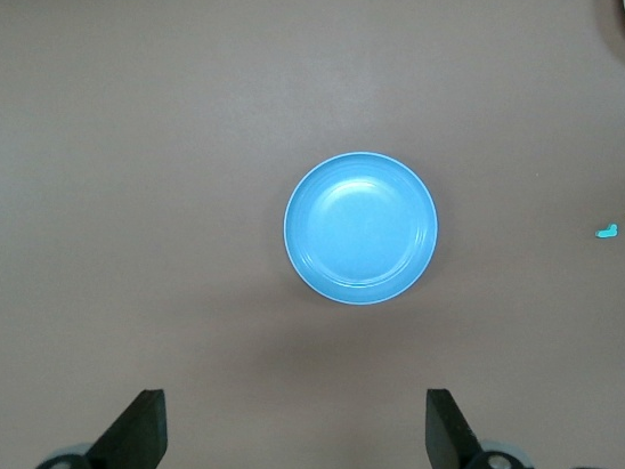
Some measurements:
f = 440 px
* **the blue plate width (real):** 19.7 centimetres
